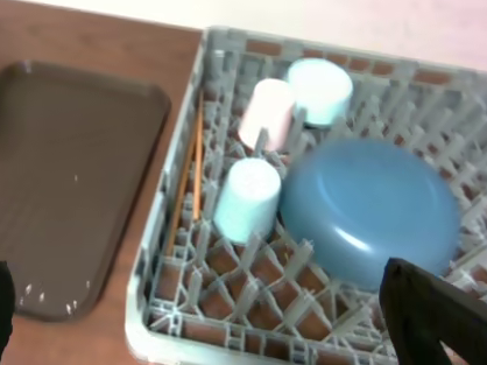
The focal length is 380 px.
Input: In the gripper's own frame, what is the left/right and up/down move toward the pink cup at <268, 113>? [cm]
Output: right: 10.5 and down: 9.3
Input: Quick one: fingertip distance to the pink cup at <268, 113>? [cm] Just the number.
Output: 44.0
